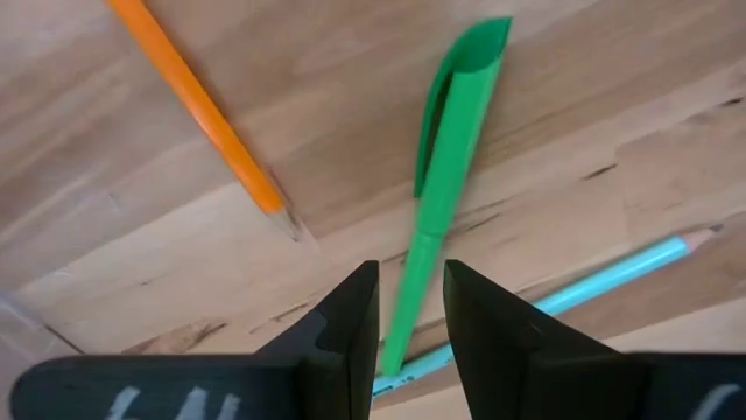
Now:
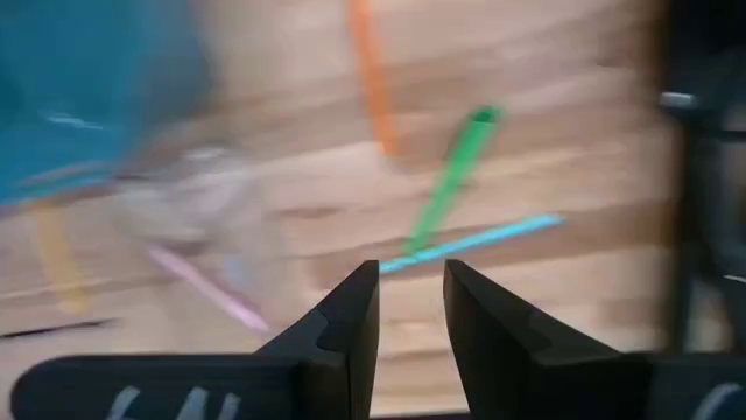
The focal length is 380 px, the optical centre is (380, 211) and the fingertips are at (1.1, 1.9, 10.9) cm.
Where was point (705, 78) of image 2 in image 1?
out of view
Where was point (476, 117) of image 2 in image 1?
[449, 61]
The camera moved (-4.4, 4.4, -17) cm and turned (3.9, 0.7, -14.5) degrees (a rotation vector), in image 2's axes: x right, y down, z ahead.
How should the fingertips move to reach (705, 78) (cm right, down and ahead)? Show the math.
Same point in image 1: out of view, so can't triangulate
Estimated depth ≈ 23.9 cm
Right of the camera ≈ 20.7 cm
Down from the camera ≈ -8.5 cm
From the fingertips = (right, down, depth) - fingertips = (20.7, -8.5, 23.9) - (1.1, 1.9, 10.9) = (19.6, -10.4, 13.0) cm
Between the fingers? no
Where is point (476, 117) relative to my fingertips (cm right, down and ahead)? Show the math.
Same point in image 1: (449, 61)
Lens distortion: small
Corrected for the turn = (449, 61) rotated by (-3.9, -0.7, 14.5) degrees = (474, 111)
Shift in y = 111 - 117 = -6 px, too small to triangulate
Estimated depth ≈ 28.3 cm
Right of the camera = (x - centre x) · depth / focal length = (476 - 380) · 28.3 / 380 = 7.1 cm
Down from the camera = (y - centre y) · depth / focal length = (117 - 211) · 28.3 / 380 = -7.0 cm
From the fingertips = (right, down, depth) - fingertips = (7.1, -7.0, 28.3) - (1.1, 1.9, 10.9) = (6.0, -8.9, 17.4) cm
Between the fingers? no
